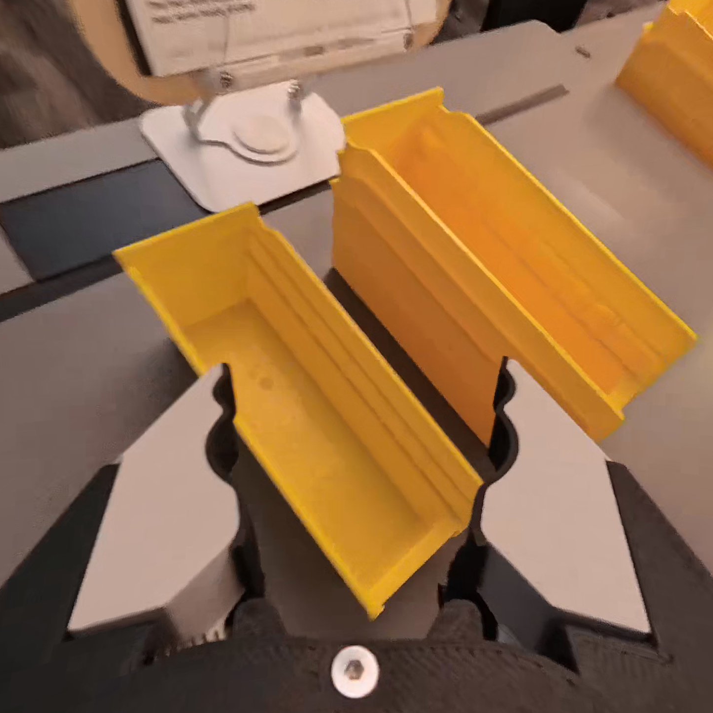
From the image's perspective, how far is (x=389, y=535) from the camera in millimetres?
317

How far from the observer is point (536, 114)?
0.66 meters

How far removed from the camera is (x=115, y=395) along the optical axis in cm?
33.1

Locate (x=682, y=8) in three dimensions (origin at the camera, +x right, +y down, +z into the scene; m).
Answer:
(0.563, -0.588, 0.738)

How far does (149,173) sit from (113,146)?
0.05 m

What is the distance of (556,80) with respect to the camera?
0.72m

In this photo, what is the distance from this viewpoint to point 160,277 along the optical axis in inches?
12.26

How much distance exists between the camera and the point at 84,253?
1.273ft

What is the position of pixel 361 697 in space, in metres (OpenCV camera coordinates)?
(0.001, 0.043, 0.045)

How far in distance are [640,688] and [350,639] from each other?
0.29 meters

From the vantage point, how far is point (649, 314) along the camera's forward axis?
0.29 metres

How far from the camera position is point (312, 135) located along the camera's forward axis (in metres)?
0.53

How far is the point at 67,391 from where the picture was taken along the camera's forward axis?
0.33m

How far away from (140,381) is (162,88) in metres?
0.22

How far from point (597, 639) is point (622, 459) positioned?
0.43m

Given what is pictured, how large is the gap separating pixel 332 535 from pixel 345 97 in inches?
22.07

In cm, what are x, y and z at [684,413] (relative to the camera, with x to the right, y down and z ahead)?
(37.6, 7.0, 44.3)
